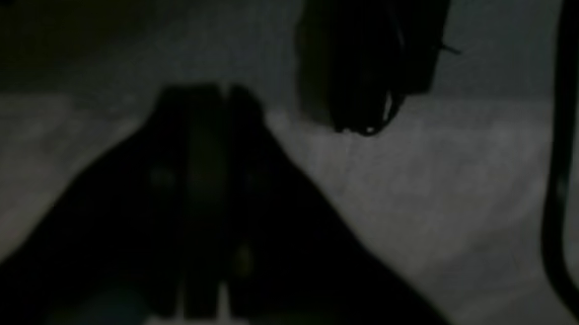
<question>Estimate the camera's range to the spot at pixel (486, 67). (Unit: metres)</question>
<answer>That's 0.765 m.</answer>
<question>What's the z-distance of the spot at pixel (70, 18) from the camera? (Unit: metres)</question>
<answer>0.657 m.</answer>
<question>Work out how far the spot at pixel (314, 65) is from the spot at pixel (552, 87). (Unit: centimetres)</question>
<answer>Looks like 32.0 cm.</answer>
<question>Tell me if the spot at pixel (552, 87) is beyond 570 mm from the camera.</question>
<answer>yes</answer>
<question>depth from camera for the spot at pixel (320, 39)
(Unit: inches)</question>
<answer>Somewhere near 27.8 in.</answer>
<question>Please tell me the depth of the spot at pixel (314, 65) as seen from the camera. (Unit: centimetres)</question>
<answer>Approximately 72.6 cm.</answer>
